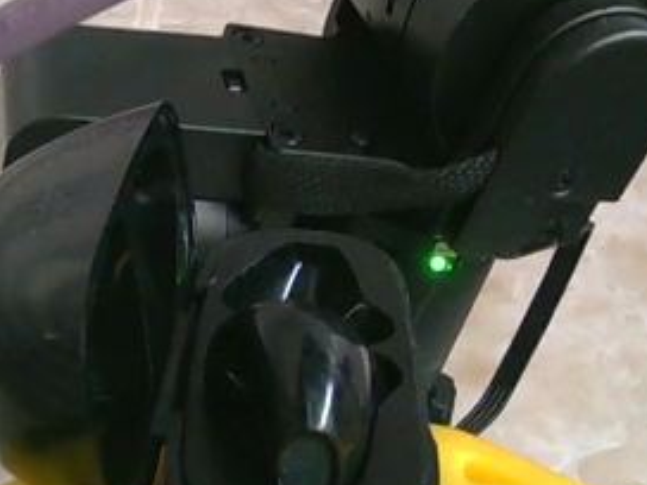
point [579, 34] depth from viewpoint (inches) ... 6.4
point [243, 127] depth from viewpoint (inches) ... 7.2
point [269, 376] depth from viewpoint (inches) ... 2.6
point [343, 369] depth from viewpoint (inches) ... 2.7
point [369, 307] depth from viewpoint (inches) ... 3.4
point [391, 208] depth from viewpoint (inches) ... 7.9
